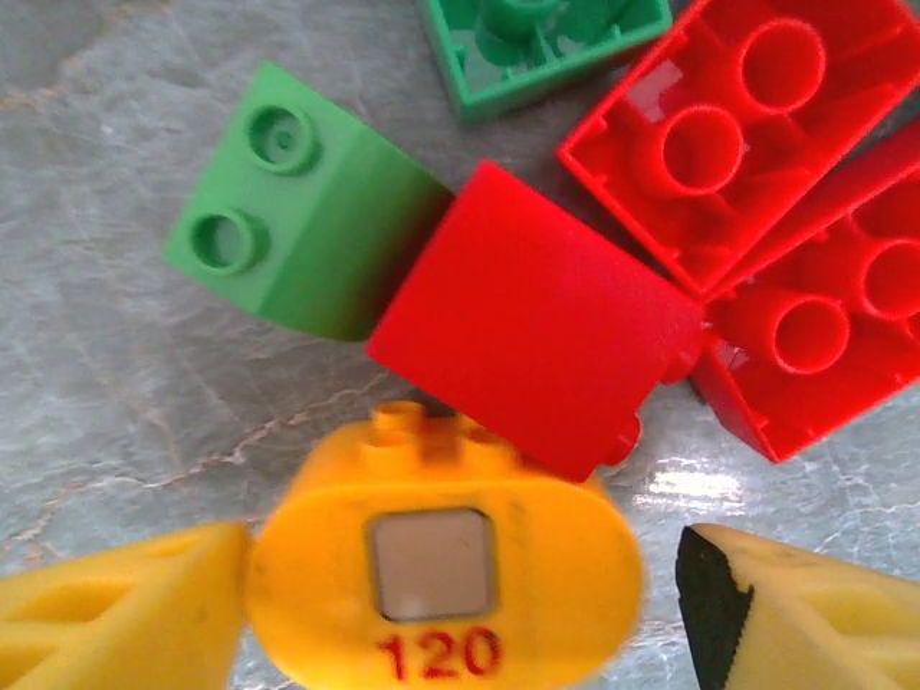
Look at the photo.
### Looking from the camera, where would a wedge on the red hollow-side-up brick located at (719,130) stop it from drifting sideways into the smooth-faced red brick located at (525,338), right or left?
left

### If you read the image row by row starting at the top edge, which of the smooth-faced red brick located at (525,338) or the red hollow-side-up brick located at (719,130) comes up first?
the red hollow-side-up brick

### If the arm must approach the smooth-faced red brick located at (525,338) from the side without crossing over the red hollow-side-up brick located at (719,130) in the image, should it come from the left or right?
left

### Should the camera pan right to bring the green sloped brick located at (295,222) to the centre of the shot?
no

